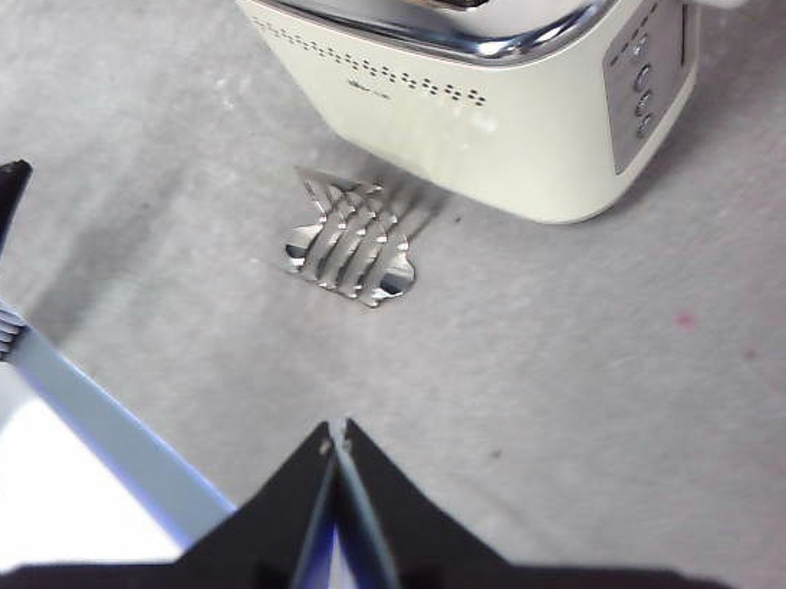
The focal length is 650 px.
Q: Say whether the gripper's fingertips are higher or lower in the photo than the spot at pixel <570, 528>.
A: Higher.
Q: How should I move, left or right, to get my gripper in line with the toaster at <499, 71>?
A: Right.
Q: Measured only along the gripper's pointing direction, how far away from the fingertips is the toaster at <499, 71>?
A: 19.7 cm.
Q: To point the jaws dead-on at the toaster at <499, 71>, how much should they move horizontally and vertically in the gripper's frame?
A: Right 7.0 cm and up 6.8 cm.
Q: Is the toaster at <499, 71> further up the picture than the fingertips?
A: Yes.
